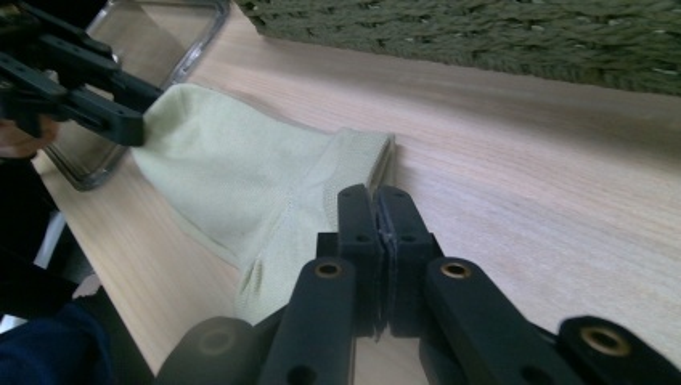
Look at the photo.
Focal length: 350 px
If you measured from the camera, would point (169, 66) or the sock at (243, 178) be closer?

It's the sock at (243, 178).

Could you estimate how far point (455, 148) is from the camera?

14.4 cm.

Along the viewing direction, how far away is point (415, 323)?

7.6 cm or so.

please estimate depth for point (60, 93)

It's about 19.4 cm away.

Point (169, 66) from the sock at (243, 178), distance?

I'd say 19.0 cm.

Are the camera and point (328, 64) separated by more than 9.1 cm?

Yes.

